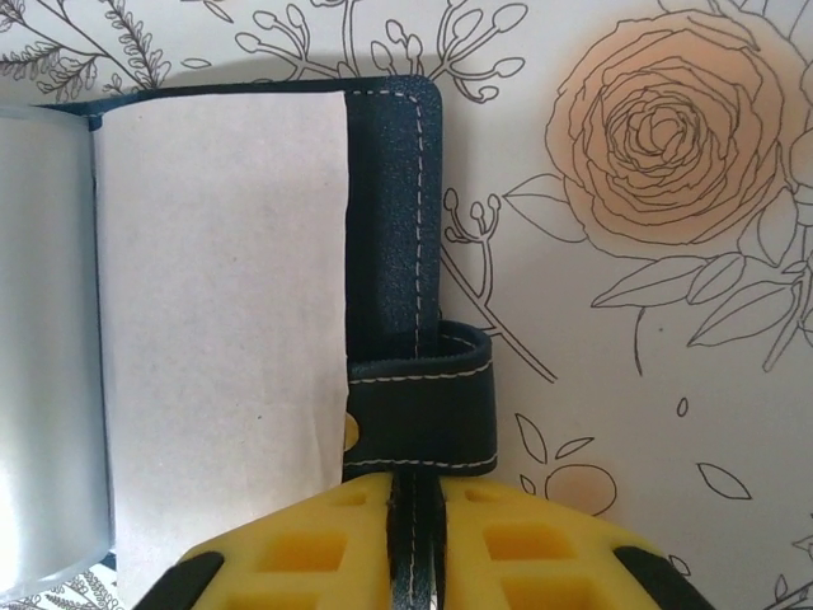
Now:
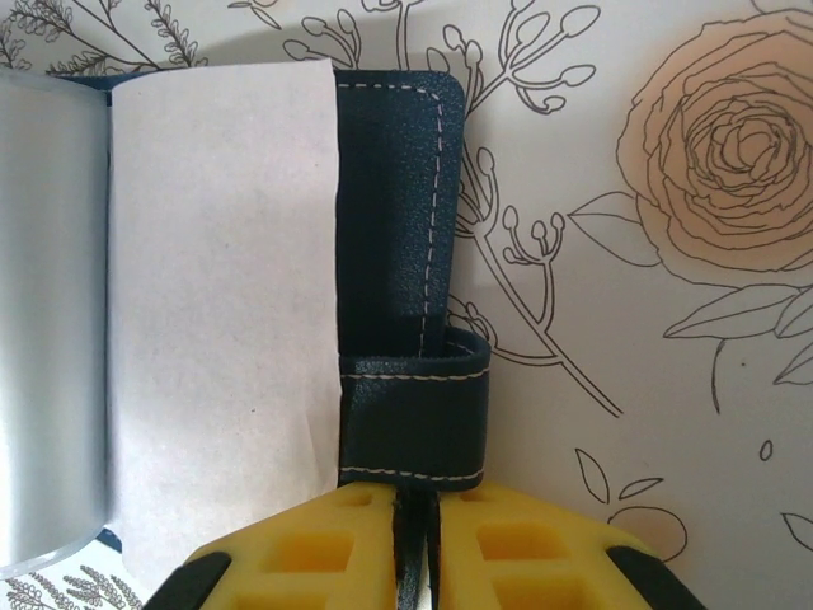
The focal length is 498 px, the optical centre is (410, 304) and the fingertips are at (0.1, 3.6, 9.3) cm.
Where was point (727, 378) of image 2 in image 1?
[647, 342]
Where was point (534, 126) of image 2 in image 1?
[471, 114]
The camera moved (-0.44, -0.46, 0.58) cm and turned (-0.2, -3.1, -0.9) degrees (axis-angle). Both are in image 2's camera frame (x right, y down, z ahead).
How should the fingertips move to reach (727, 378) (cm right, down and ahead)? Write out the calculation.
Match in image 1: (647, 342)
Lens distortion: small
Without the rotation = (647, 342) rotated by (0.2, 3.1, 0.9) degrees = (680, 345)
Parallax in x = 680 - 727 = -47 px
Pixels from centre = 680 - 410 = 270 px
Depth = (focal length * move right - pixels from centre * move ahead) / parallax = (498 * (-0.44) - 270 * 0.58) / (-47) = (-219.12 - 156.6) / (-47) = -375.72 / (-47) = 8.0 cm
Right of the camera = (x - centre x) * depth / focal length = (727 - 410) * 8.0 / 498 = 5.1 cm
Down from the camera = (y - centre y) * depth / focal length = (378 - 304) * 8.0 / 498 = 1.2 cm
From the fingertips = (right, down, depth) - fingertips = (5.1, 1.2, 8.0) - (0.1, 3.6, 9.3) = (5.0, -2.4, -1.3) cm
Is that point where the fingertips would close? no
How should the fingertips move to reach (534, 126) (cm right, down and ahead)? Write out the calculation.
Match in image 1: (471, 114)
Lens distortion: small
Without the rotation = (471, 114) rotated by (0.2, 3.1, 0.9) degrees = (502, 112)
Parallax in x = 502 - 534 = -32 px
Pixels from centre = 502 - 410 = 92 px
Depth = (focal length * move right - pixels from centre * move ahead) / parallax = (498 * (-0.44) - 92 * 0.58) / (-32) = (-219.12 - 53.36) / (-32) = -272.48 / (-32) = 8.5 cm
Right of the camera = (x - centre x) * depth / focal length = (534 - 410) * 8.5 / 498 = 2.1 cm
Down from the camera = (y - centre y) * depth / focal length = (126 - 304) * 8.5 / 498 = -3.0 cm
From the fingertips = (right, down, depth) - fingertips = (2.1, -3.0, 8.5) - (0.1, 3.6, 9.3) = (2.0, -6.6, -0.8) cm
Is that point where the fingertips would close? no
